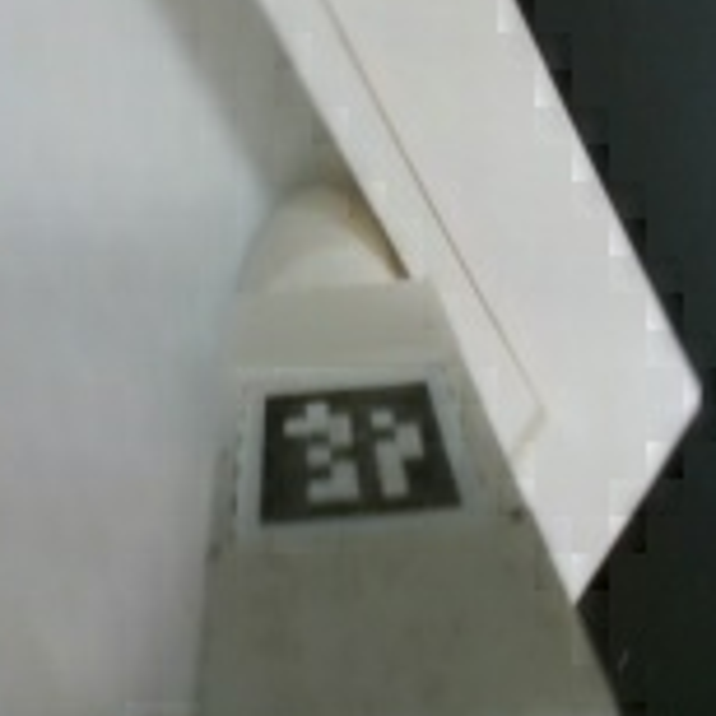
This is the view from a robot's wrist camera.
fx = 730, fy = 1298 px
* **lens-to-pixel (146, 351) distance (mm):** 146
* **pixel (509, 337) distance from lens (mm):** 127
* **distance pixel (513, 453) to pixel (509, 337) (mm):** 12
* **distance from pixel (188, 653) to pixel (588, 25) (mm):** 110
